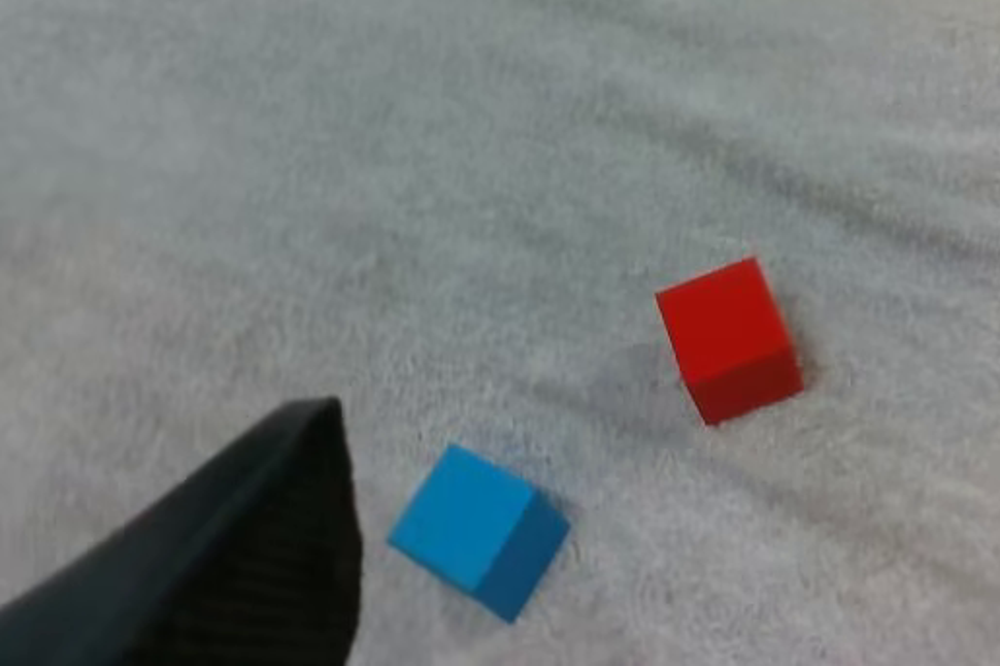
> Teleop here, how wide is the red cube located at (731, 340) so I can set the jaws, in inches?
about 1.6 in
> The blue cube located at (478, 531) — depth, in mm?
about 383 mm
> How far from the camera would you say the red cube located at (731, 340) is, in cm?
about 40.1 cm
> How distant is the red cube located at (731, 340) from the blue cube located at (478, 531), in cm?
about 10.4 cm
